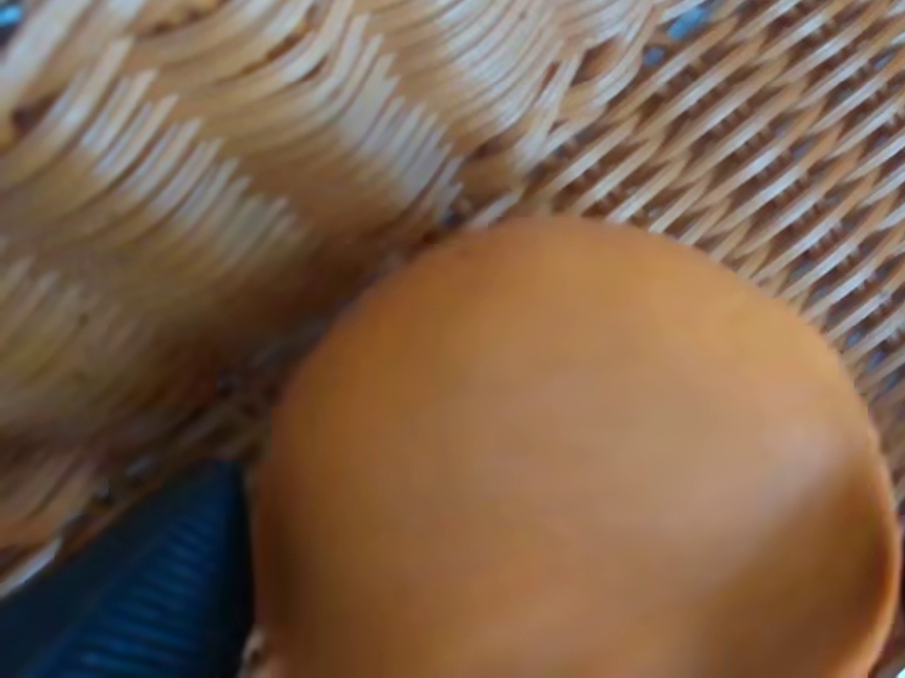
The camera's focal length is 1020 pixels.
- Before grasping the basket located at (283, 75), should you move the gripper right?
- no
